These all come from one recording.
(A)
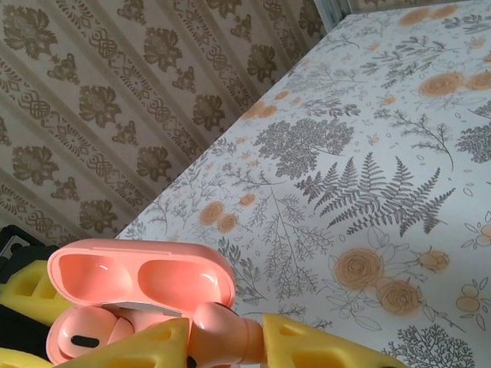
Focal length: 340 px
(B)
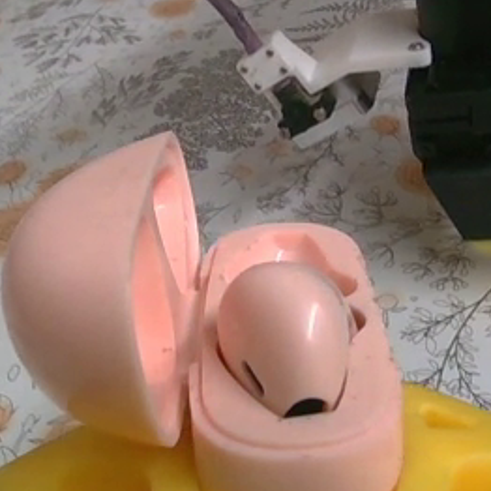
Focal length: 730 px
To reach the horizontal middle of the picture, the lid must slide right.
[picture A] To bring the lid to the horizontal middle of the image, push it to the right.
